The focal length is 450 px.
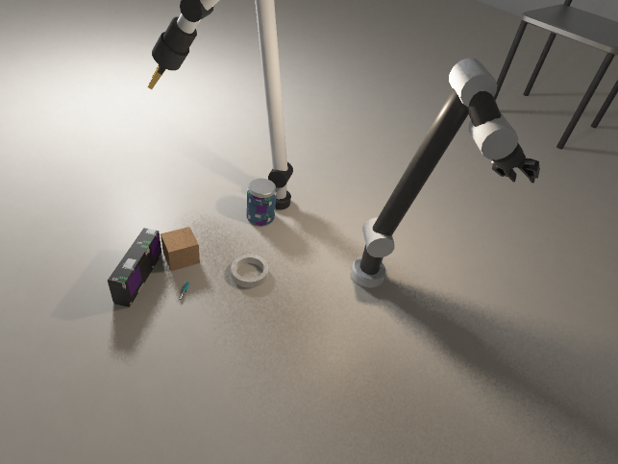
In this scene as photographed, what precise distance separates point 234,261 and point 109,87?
1.17 metres

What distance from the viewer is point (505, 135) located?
0.86 m

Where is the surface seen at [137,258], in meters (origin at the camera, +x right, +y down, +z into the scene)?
(-0.421, 0.066, 1.127)

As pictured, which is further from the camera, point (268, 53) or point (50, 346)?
point (268, 53)

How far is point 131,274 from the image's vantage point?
109.4 centimetres

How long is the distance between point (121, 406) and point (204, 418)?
0.17 meters

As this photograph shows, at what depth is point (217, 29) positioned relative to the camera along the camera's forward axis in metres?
2.57

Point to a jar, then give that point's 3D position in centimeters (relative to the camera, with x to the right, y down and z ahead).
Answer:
(260, 202), at (-14.0, -8.8, 132.6)

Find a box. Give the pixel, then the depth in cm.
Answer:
(135, 267), 110.8 cm

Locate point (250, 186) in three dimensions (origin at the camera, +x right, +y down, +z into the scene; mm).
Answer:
(-172, -134, 1330)

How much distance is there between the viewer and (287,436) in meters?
0.94

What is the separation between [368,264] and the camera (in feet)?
4.02

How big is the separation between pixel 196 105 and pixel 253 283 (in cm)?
101.9

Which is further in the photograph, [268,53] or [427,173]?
[268,53]

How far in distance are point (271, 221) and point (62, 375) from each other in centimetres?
67.2

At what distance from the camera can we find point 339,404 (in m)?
1.00

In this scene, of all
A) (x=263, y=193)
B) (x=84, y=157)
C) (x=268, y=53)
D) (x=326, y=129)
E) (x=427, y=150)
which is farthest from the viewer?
(x=326, y=129)

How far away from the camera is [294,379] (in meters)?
1.03

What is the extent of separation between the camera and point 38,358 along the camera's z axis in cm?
100.7
